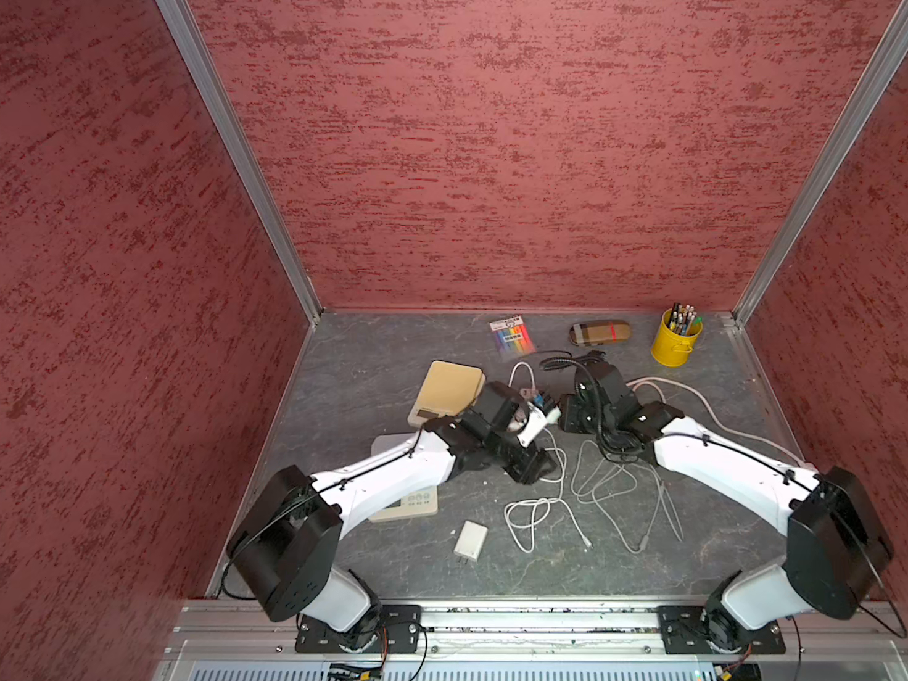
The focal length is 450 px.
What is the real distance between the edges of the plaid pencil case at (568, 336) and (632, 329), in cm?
17.5
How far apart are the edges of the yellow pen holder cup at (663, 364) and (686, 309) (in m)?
0.18
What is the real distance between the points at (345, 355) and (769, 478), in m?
0.97
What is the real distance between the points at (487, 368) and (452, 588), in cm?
49.6
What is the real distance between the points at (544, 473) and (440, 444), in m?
0.26
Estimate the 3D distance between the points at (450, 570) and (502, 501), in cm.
16.0
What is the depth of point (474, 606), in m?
0.79
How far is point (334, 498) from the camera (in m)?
0.47
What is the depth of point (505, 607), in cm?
78.8
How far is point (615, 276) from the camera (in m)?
1.16
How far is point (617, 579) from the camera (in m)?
0.81
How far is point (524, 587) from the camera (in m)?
0.80
